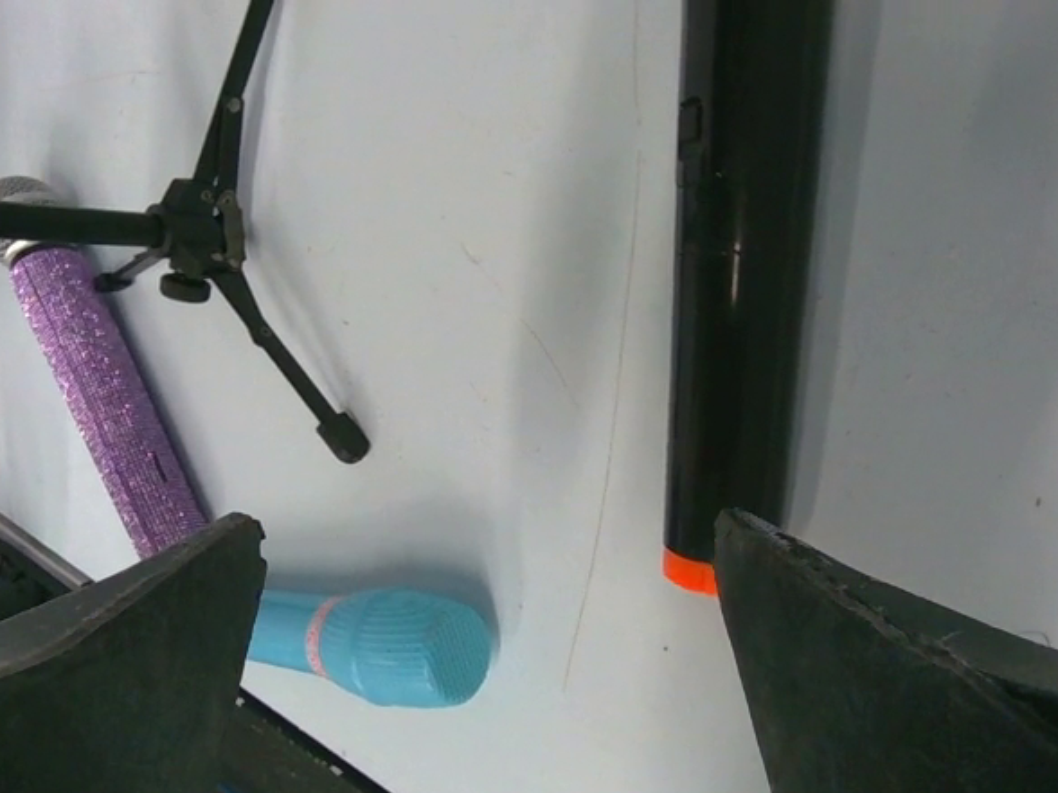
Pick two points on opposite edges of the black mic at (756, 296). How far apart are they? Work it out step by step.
Physical size ≈ 3.3 cm
Edges: (675, 292), (805, 299)
Size in the image = √((805 - 675)² + (299 - 292)²) = 130 px
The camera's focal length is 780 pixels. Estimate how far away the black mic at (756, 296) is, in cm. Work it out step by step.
Distance from the camera = focal length · physical size / size in the image = 780 · 3.3 / 130 = 19.8 cm
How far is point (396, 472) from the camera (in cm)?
32.4
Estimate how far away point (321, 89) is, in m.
0.321
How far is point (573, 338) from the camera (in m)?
0.265
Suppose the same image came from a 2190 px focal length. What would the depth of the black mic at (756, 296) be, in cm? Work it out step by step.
Distance from the camera = focal length · physical size / size in the image = 2190 · 3.3 / 130 = 55.6 cm
